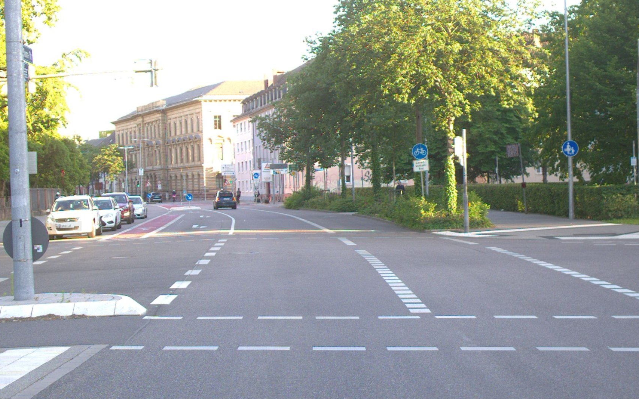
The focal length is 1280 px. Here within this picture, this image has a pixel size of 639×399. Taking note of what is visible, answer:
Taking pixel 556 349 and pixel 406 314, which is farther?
pixel 406 314

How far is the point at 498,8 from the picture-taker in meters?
42.3

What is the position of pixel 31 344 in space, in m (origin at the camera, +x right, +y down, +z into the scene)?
(-2.89, 1.45, 12.87)

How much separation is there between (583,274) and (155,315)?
8.85 metres

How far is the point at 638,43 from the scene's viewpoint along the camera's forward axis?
46.9m

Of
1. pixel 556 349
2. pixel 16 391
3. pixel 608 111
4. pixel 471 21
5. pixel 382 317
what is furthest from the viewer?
pixel 608 111

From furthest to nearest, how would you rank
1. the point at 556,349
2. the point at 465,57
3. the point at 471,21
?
the point at 471,21 > the point at 465,57 > the point at 556,349

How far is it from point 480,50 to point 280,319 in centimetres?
2848

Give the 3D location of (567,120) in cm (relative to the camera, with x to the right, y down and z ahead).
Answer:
(1025, -326, 5294)

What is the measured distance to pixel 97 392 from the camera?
9.53 metres

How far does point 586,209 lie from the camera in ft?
158

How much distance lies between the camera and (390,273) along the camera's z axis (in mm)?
22412

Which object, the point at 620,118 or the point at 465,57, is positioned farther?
the point at 620,118

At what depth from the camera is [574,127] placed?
155 ft

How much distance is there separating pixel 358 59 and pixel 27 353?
1299 inches

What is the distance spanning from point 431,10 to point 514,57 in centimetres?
329

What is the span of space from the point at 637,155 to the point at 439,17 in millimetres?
11550

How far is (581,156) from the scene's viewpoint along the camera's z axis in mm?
47432

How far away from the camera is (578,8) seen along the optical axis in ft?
155

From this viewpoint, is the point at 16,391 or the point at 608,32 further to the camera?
the point at 608,32

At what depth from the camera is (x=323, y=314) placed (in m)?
15.7

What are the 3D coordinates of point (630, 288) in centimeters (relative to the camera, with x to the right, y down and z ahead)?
(469, 133, 1933)

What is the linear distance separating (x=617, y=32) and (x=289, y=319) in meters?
35.3
